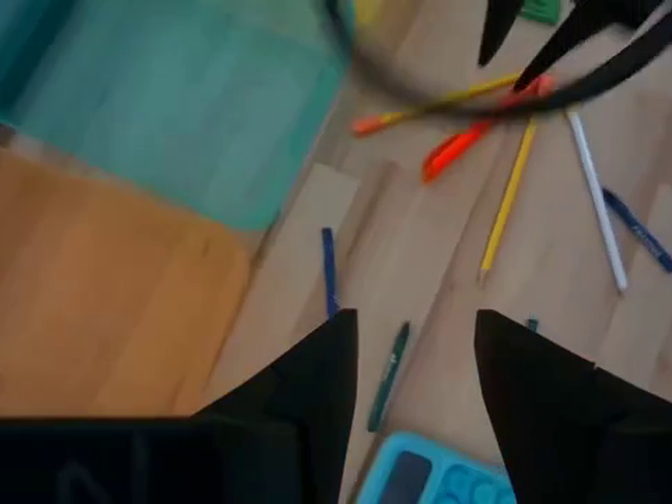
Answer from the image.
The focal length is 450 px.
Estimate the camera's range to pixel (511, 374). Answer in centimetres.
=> Somewhere near 8.0 cm.
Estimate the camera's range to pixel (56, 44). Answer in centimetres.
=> Somewhere near 40.9 cm.
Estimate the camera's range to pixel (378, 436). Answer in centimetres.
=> Somewhere near 34.5 cm.
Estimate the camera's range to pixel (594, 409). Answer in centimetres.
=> Somewhere near 5.8 cm.
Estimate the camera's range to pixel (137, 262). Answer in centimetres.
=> Somewhere near 37.7 cm.
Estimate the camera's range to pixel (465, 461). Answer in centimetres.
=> Somewhere near 32.1 cm.
